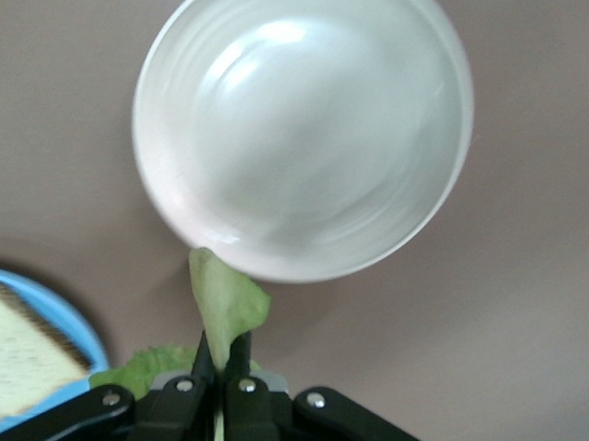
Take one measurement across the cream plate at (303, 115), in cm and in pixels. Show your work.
True size ≈ 19.8 cm
Edges: (156, 37), (451, 188)
Size in the image = sqrt((451 - 156)^2 + (188 - 37)^2) = 331 px
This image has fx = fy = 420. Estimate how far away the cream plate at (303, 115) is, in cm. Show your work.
Distance from the camera = focal length * true size / size in the image = 420 * 19.8 / 331 = 25.1 cm
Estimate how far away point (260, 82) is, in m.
0.258
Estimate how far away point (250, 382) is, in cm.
11.8
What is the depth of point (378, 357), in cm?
35.2
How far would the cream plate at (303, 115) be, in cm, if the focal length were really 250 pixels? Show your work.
Distance from the camera = focal length * true size / size in the image = 250 * 19.8 / 331 = 15.0 cm
